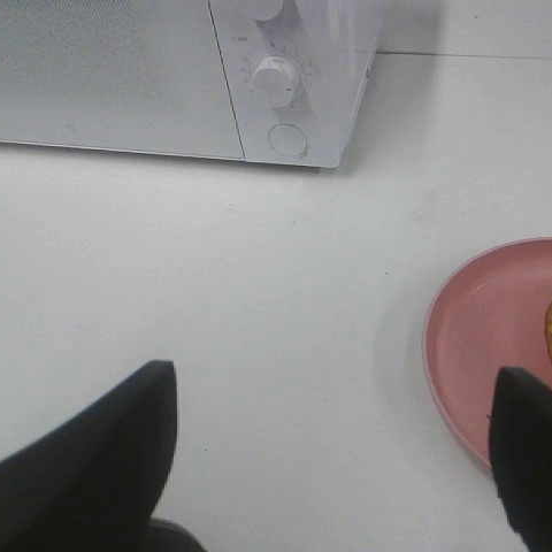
Q1. Does the end effector have to travel left to line up with the pink plate seen at (485, 315)?
1) No 2) Yes
A1. 1

Q2. how far forward along the gripper's axis is the pink plate seen at (485, 315) relative to the finger tips
1) 83.9 centimeters 2) 47.9 centimeters 3) 27.3 centimeters
A2. 3

Q3. From the wrist camera, does the round door button seen at (286, 138) show up left or right of the gripper?
1) right 2) left
A3. 2

